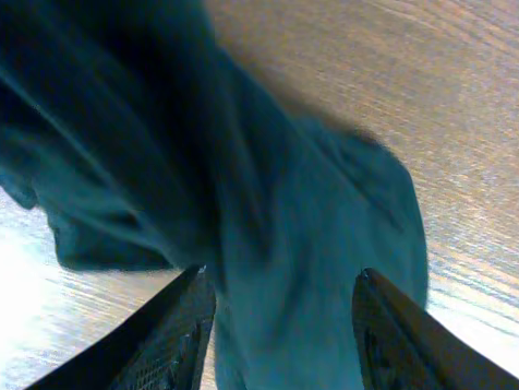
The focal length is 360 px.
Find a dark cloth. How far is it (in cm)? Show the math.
Position in the image: (101, 109)
Endpoints: (94, 268), (247, 75)
Size in pixels = sqrt((247 - 94)^2 + (268 - 75)^2) = 246 px
Actual size: about 15.1 cm
Distance = focal length * actual size / size in pixels = 360 * 15.1 / 246 = 22.1 cm
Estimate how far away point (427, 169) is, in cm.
22.9
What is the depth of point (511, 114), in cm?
23.3
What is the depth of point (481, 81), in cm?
23.2
